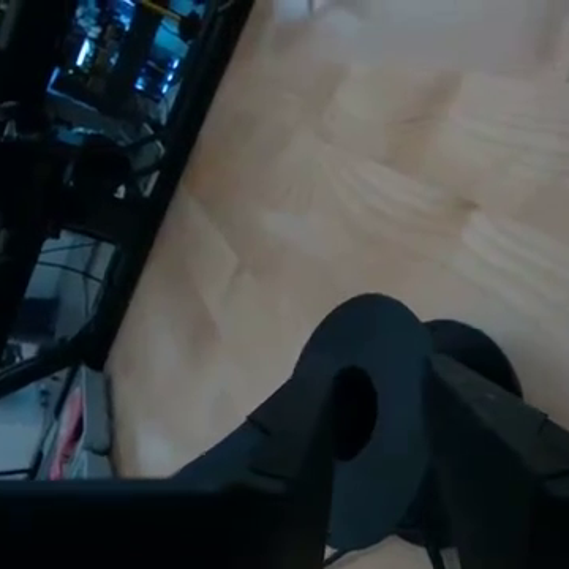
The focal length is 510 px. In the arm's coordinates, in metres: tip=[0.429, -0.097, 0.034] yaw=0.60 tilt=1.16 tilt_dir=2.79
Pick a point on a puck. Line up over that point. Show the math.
Puck: at (370, 394)
Spot straight below the gripper: (386, 375)
Error right in the image ~ -0.006 m
Error up in the image ~ -0.003 m
Image right, in the arm's axes = (cos(yaw), sin(yaw)) = (cos(0.60), sin(0.60)) = (0.825, 0.565)
Image up, in the arm's axes = (-sin(yaw), cos(yaw)) = (-0.565, 0.825)
Move = error right * image right + error up * image up = -0.006 * (0.825, 0.565) + (-0.003) * (-0.565, 0.825) = (-0.003, -0.006) m
Goal = tip + move = (0.429, -0.097) + (-0.003, -0.006) = (0.426, -0.103) m
Distance to move = sqrt((-0.003)**2 + (-0.006)**2) = 0.007 m
Lined up to begin with (within 0.02 m)? 0.007 < 0.02, so yes
